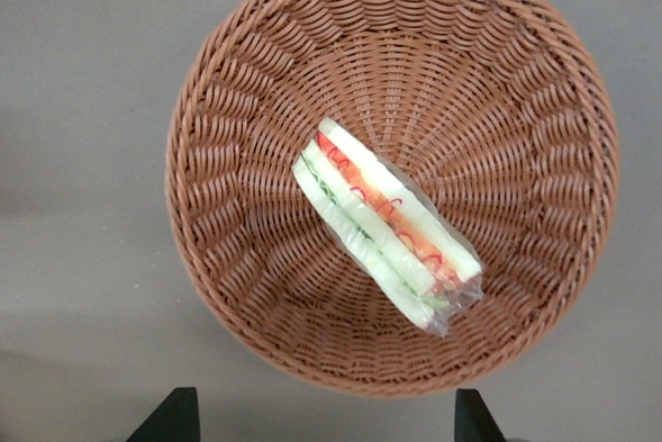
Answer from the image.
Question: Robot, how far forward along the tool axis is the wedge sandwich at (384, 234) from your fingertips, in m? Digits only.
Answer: 0.088

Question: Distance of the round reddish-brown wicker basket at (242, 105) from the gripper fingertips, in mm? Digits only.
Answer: 217

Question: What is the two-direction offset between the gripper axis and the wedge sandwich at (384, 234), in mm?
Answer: 25 to the right and 50 up

